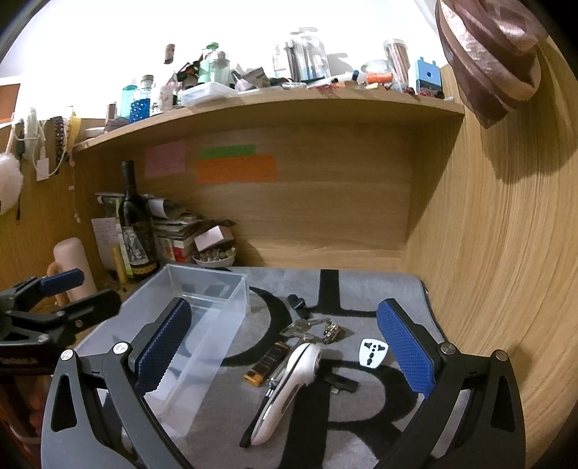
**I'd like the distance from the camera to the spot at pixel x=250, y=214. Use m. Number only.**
0.540

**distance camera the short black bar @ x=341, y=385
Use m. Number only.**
0.223

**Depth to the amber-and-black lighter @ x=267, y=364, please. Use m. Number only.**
0.258

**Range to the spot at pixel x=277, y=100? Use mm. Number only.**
248

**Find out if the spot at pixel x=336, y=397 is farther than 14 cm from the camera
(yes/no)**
Yes

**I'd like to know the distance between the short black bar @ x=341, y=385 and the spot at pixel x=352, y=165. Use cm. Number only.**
42.6

